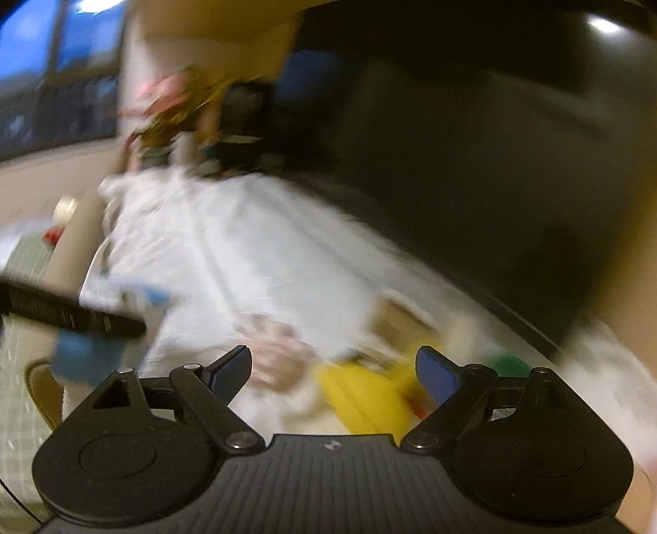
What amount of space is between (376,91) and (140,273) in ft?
1.50

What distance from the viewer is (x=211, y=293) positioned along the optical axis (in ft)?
1.29

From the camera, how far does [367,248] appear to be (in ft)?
1.51

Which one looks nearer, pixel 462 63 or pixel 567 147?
pixel 567 147

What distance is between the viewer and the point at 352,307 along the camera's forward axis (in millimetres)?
367

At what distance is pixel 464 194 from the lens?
314 millimetres

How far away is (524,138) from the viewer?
0.24 metres

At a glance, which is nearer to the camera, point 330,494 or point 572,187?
point 330,494

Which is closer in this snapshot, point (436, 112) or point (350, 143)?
point (436, 112)

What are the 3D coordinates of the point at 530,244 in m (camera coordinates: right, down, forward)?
(0.200, -0.034, 0.254)

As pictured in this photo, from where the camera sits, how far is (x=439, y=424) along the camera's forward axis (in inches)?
2.42

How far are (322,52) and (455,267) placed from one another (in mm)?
500

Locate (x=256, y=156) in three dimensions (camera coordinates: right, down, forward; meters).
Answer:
(-0.198, -0.342, 0.800)

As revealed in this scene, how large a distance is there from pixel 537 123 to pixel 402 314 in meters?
0.25

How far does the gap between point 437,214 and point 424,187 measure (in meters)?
0.04

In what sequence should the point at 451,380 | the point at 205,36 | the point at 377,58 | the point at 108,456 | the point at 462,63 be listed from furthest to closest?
the point at 205,36, the point at 377,58, the point at 462,63, the point at 451,380, the point at 108,456

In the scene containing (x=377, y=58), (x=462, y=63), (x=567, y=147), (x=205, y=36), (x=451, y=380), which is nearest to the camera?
(x=451, y=380)

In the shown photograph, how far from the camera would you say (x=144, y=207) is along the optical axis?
0.61 meters

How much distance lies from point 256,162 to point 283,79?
9.98 inches

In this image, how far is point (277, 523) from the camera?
3.5 centimetres

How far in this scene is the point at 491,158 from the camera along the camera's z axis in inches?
10.94

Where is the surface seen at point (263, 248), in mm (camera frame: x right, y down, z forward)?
(-97, -46, 458)

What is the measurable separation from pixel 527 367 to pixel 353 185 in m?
0.37
